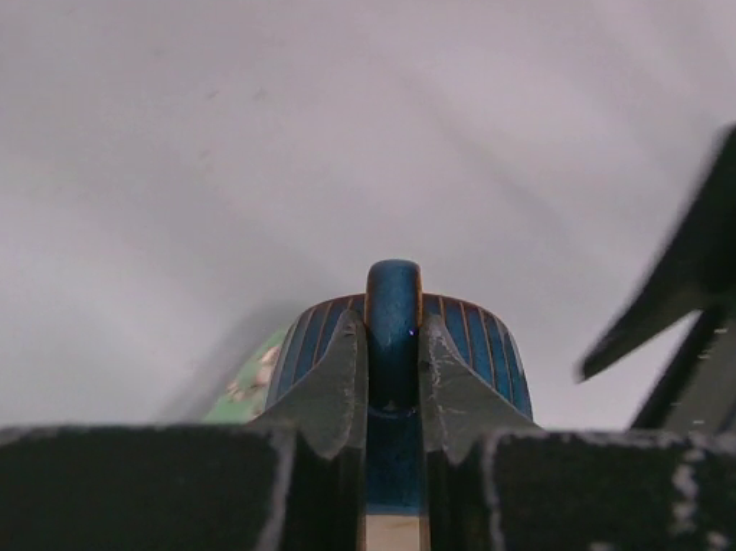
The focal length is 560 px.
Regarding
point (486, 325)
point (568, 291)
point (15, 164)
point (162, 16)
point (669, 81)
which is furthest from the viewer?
point (669, 81)

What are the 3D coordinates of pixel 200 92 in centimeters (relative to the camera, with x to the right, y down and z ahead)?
(-12.6, -13.9, 43.0)

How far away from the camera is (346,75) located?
1.495 feet

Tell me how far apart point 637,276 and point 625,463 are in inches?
20.74

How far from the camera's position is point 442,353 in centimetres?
11.3

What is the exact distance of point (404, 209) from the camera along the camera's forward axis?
0.459m

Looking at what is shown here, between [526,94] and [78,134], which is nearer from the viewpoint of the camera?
[78,134]

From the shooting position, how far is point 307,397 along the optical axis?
0.092 m

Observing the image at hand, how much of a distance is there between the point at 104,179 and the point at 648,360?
480 millimetres

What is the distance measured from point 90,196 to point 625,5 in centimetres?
50.5

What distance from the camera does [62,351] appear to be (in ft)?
1.312

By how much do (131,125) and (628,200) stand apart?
1.399ft

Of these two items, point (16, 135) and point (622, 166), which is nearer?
point (16, 135)

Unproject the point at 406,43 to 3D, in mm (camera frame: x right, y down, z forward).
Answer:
(33, -196, 468)

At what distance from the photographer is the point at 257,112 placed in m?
0.439

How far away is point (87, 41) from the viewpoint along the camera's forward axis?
41.5 centimetres

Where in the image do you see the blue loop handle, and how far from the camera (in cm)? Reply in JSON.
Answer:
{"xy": [393, 312], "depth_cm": 13.1}

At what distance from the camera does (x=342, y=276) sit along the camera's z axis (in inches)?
17.53
